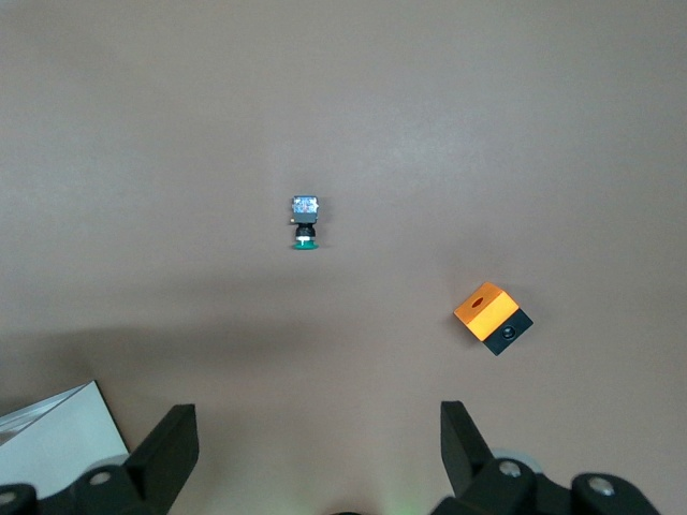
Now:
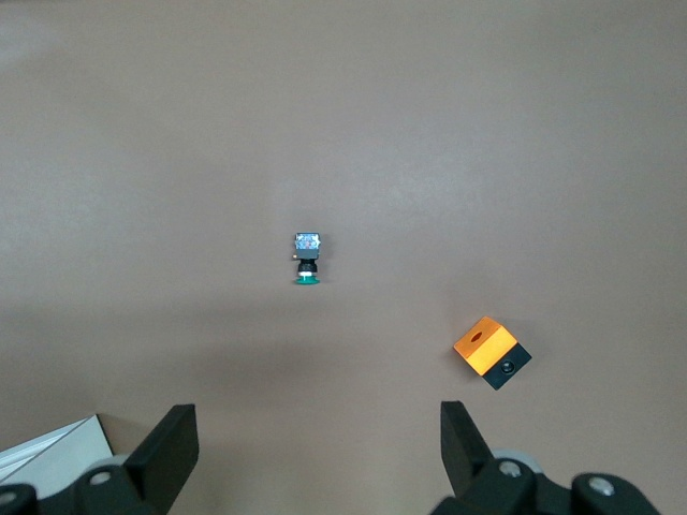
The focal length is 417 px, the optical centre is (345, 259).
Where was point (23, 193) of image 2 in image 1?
[8, 155]
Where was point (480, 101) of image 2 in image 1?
[486, 56]
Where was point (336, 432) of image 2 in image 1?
[335, 398]
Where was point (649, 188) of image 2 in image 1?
[661, 149]
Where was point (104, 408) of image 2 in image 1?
[102, 374]
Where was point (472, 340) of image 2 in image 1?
[473, 306]
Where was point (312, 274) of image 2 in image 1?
[311, 238]
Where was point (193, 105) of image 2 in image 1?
[184, 61]
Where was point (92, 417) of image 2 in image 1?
[91, 383]
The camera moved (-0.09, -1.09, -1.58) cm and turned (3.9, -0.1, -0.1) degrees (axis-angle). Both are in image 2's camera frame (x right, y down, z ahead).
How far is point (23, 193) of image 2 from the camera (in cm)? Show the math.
Match in image 1: (8, 155)
Lens distortion: small
With the camera's turn undone = (8, 155) rotated by (-3.9, 0.1, 0.1) degrees = (14, 184)
Parallax in x = 14 − 23 = -9 px, too small to triangulate
Depth by eye ≈ 64.7 cm
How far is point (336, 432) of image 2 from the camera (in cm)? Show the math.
Match in image 1: (335, 398)
Lens distortion: small
With the camera's turn undone = (335, 398) rotated by (-3.9, 0.1, 0.1) degrees = (335, 430)
Parallax in y = 430 − 432 = -2 px, too small to triangulate
Depth by eye ≈ 67.4 cm
